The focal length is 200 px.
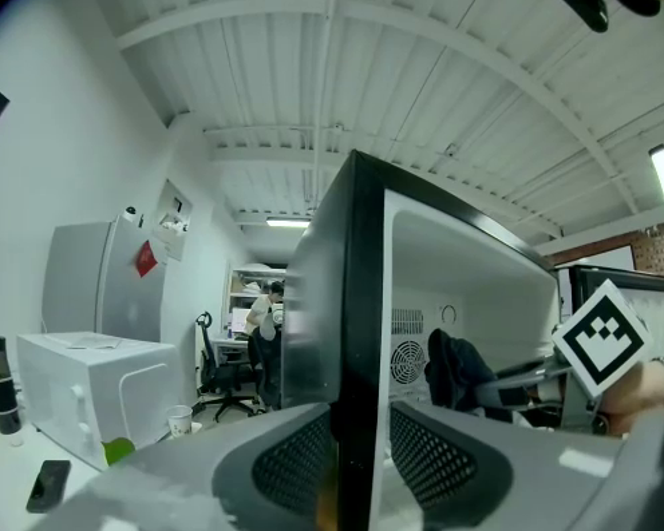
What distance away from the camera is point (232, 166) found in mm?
2511

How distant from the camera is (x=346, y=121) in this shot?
1814mm

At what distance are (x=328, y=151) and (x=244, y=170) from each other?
117.9 centimetres

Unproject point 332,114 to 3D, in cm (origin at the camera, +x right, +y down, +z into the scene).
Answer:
(-2.8, -144.5, 175.6)

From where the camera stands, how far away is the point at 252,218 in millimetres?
3724

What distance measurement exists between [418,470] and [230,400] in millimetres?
2992

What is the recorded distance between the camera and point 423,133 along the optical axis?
1.771 m

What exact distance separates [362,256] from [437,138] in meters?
2.366

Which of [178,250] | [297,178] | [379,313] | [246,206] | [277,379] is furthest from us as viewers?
[246,206]

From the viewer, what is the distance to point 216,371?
2010 millimetres

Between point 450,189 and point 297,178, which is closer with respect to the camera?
point 450,189

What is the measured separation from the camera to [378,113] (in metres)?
1.664

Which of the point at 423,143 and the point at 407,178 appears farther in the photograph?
the point at 423,143

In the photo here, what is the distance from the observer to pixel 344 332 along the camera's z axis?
0.341ft

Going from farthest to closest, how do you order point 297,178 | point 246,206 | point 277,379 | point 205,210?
point 246,206
point 297,178
point 205,210
point 277,379

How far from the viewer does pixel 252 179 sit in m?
2.827

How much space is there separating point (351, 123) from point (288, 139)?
28.08 inches

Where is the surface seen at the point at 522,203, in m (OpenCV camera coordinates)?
(2.820, -1.076, 2.280)

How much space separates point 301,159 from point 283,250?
2.102m

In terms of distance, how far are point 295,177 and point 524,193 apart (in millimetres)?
3195

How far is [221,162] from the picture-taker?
2.203 m

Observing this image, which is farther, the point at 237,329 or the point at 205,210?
the point at 237,329

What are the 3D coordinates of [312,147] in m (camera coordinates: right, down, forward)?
(-0.242, -1.353, 2.227)
